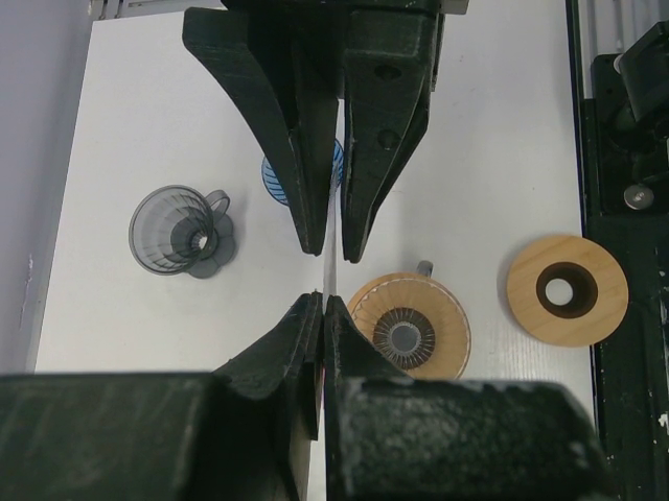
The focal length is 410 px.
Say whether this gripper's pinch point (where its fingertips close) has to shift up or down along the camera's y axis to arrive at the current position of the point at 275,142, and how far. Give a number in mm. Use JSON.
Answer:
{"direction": "up", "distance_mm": 58}

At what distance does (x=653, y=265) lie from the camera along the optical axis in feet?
1.440

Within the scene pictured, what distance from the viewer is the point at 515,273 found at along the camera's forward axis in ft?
1.449

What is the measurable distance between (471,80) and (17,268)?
2.176ft

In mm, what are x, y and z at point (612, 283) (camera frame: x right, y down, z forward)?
(285, 30, 422)

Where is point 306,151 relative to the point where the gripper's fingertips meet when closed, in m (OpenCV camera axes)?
(-0.008, -0.056, 0.009)

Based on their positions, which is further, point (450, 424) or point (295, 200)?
point (295, 200)

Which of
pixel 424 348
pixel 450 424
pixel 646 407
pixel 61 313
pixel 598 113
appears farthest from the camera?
pixel 61 313

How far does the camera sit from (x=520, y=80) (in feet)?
1.658

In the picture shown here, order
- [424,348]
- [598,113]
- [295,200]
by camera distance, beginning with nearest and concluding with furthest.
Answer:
[295,200] < [424,348] < [598,113]

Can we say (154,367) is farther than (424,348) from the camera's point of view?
Yes

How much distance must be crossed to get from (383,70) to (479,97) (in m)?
0.457

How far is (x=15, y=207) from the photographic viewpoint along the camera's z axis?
55.7 centimetres

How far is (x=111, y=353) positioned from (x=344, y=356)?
0.552 metres

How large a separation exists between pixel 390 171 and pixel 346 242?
0.045 meters

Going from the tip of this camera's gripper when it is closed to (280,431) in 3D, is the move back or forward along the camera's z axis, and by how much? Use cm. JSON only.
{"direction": "back", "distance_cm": 9.4}

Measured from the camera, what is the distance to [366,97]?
4.87 inches

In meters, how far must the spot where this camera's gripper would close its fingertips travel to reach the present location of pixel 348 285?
0.348

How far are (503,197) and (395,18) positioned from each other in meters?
0.421

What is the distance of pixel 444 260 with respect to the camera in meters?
0.482

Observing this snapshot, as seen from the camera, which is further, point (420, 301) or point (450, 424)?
point (420, 301)

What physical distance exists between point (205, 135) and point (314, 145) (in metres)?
0.459

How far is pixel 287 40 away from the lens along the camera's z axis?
0.131 metres

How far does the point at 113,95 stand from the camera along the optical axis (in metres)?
0.613

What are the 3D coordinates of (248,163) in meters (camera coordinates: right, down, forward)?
(-0.122, -0.123, 0.551)

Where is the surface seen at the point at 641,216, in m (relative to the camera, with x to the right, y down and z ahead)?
(0.336, -0.042, 0.449)

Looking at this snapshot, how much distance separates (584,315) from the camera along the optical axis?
42.2cm
